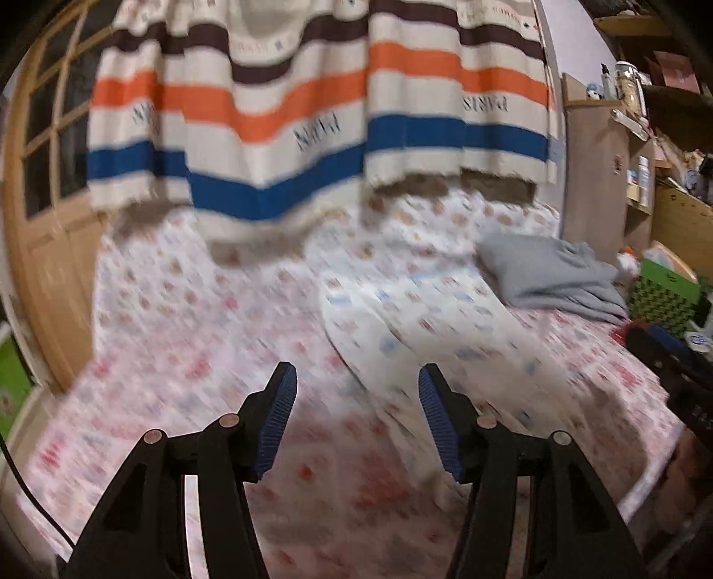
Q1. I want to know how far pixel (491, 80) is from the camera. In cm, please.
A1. Around 39.3 centimeters.

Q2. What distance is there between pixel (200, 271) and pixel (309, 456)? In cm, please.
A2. Straight line: 43.6 centimeters.

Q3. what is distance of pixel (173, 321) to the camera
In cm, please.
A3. Maybe 38.3 centimeters.

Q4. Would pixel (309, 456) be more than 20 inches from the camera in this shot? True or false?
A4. false

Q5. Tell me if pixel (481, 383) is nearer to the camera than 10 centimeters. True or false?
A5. false

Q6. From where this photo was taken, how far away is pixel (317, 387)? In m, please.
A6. Approximately 0.257 meters.

